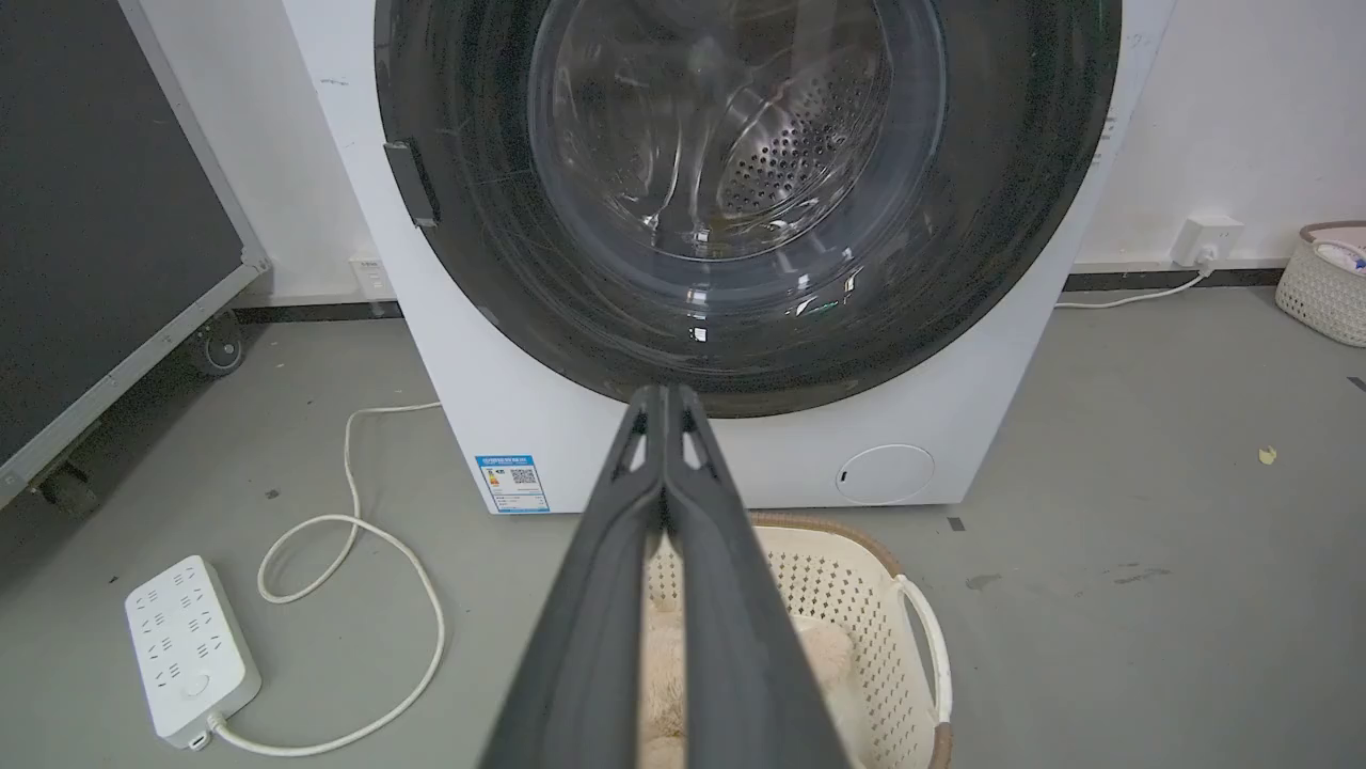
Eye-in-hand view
Measure the straight-line distance from the white power strip to the white washing machine. Give it in centimeters. 45
Looking at the picture, what's the actual width of the white power strip, in centimeters? 11
So how far away from us is the white washing machine in this picture, in centimeters? 56
